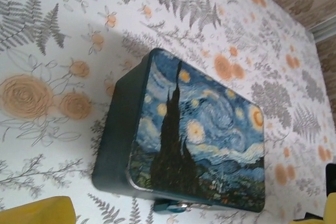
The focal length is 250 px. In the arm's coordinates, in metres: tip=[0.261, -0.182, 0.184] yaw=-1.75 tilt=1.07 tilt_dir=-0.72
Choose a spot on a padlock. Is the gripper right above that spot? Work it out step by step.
Padlock: pixel (169, 204)
Spot straight below the gripper: (59, 214)
Error right in the picture ~ 0.094 m
Error up in the picture ~ 0.011 m
Picture right, in the arm's axes = (cos(yaw), sin(yaw)) = (cos(-1.75), sin(-1.75)) = (-0.178, -0.984)
Picture up, in the arm's axes = (-sin(yaw), cos(yaw)) = (0.984, -0.178)
Move = error right * picture right + error up * picture up = 0.094 * (-0.178, -0.984) + 0.011 * (0.984, -0.178) = (-0.006, -0.094) m
Target = tip + move = (0.261, -0.182) + (-0.006, -0.094) = (0.255, -0.276) m
Distance to move = sqrt((-0.006)**2 + (-0.094)**2) = 0.094 m
Lined up (within 0.02 m)? 0.094 >= 0.02, so no
